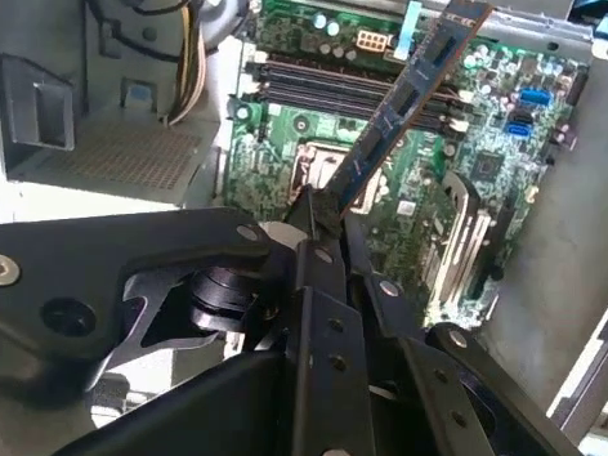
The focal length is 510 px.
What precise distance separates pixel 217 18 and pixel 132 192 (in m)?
0.162

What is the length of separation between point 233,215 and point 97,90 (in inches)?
12.18

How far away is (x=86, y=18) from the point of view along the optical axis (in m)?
0.352

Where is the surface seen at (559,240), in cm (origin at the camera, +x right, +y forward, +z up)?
(18.7, 36.9, -0.9)

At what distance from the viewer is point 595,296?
1.044ft

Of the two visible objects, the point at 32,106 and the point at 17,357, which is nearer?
the point at 17,357

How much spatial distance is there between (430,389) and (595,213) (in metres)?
0.305

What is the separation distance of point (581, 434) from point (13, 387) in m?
0.335

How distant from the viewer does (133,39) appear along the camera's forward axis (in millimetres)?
360

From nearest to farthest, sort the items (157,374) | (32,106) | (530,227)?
(32,106) < (157,374) < (530,227)

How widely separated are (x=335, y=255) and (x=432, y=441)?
0.203ft

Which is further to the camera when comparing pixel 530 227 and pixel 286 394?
pixel 530 227

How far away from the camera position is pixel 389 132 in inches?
5.86

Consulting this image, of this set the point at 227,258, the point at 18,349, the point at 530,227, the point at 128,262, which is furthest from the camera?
the point at 530,227

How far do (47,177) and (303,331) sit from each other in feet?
0.704

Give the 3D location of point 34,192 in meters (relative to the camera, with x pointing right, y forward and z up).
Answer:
(-0.131, 0.247, 0.017)

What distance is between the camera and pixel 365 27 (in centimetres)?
34.3

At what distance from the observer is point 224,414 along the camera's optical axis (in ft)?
0.232

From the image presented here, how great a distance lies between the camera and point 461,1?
14.3cm

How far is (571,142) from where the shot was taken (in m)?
0.368

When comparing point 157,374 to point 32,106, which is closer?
point 32,106

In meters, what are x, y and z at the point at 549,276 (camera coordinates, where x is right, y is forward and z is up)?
(0.183, 0.375, -0.036)

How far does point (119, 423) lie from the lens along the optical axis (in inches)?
2.48
